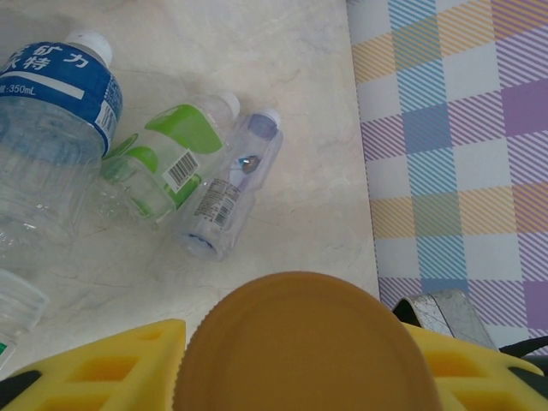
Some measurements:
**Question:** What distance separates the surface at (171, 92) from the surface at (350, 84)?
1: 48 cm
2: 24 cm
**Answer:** 1: 48 cm

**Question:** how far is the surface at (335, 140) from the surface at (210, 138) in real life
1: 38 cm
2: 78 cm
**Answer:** 1: 38 cm

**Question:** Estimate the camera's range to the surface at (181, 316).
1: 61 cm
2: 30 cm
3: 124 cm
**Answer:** 2: 30 cm

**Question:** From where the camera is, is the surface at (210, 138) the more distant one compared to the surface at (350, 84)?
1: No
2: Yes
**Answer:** 1: No

